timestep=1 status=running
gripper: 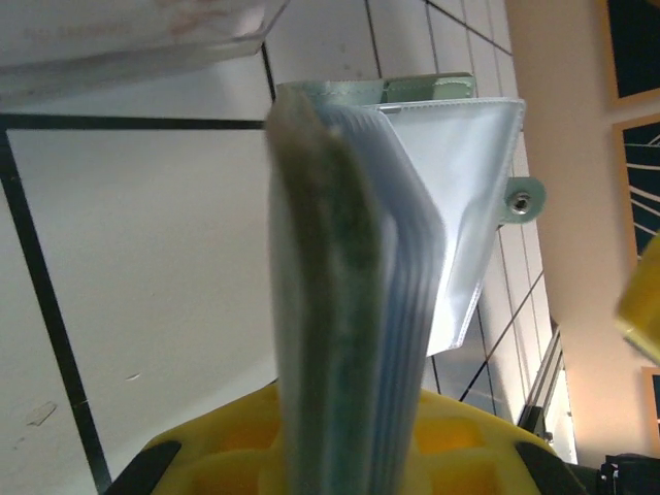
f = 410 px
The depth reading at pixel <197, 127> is 14.0 cm.
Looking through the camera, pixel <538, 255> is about 57.2 cm away.
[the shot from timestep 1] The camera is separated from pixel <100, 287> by 11.1 cm.
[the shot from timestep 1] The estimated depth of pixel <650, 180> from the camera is 53.5 cm.
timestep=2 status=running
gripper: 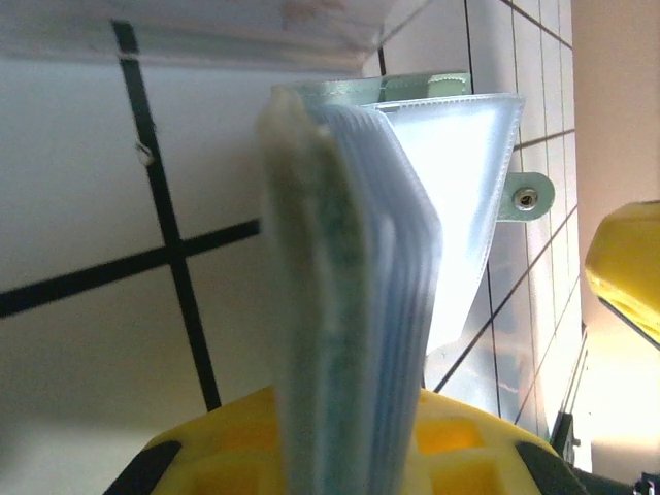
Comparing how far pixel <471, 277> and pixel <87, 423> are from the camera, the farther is pixel <471, 277>.
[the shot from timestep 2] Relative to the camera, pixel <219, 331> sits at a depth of 9.6 cm.
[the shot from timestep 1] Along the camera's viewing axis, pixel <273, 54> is 17.4 cm out.
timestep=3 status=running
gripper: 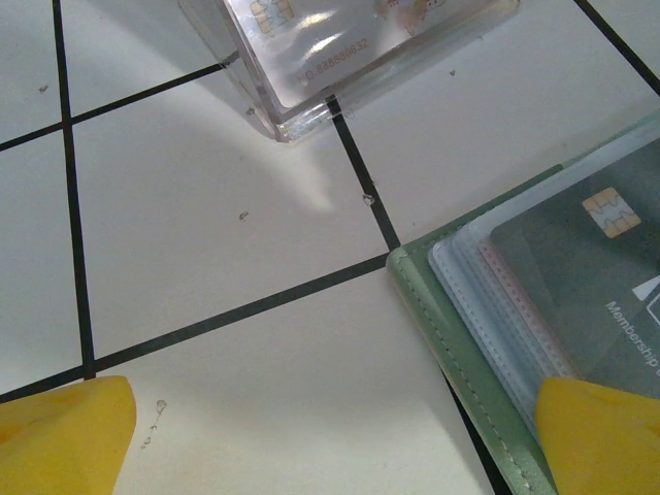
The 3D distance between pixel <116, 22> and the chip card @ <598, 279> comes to 21.1 cm.
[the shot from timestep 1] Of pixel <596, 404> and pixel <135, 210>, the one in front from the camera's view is pixel <135, 210>.
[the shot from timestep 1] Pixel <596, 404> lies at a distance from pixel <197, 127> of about 73.8 cm.
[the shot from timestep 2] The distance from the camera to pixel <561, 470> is 5.5 cm.
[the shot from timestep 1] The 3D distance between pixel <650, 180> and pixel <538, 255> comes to 16.7 cm.
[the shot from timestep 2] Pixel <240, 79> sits 10.1 cm from the camera.
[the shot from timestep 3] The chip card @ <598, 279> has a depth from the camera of 10.0 cm.
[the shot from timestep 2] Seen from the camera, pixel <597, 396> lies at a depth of 65.9 cm.
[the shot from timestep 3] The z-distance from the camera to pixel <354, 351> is 11.4 cm.
